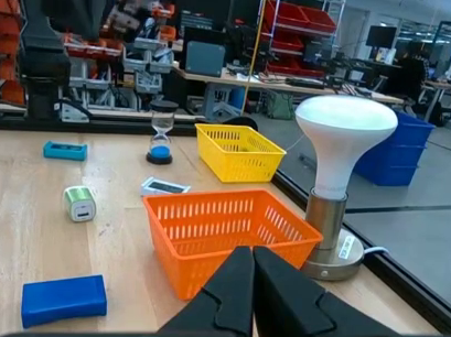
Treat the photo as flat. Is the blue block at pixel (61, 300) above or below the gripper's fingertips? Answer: Below.
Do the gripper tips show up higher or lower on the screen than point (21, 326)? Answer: Higher.
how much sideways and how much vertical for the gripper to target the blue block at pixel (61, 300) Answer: 12.8 cm to the left, 11.5 cm down.
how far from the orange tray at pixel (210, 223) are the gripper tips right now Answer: 29.3 cm.
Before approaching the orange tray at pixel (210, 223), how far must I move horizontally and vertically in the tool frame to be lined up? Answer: 1.5 cm to the left, 11.1 cm down.
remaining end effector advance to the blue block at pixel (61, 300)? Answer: 13.4 cm.
